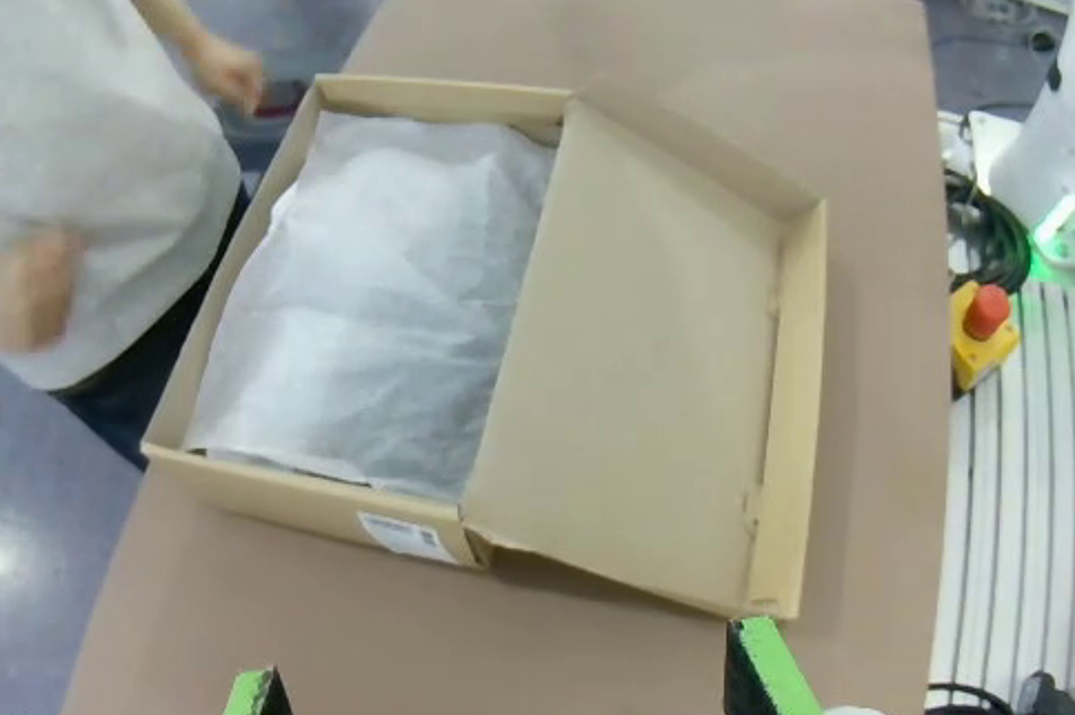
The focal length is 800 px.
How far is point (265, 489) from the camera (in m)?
0.48
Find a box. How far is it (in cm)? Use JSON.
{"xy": [649, 445], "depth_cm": 51.4}
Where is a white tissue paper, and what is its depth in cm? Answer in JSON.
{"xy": [367, 320], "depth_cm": 53.4}
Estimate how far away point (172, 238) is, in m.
0.72
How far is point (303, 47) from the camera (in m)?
2.10
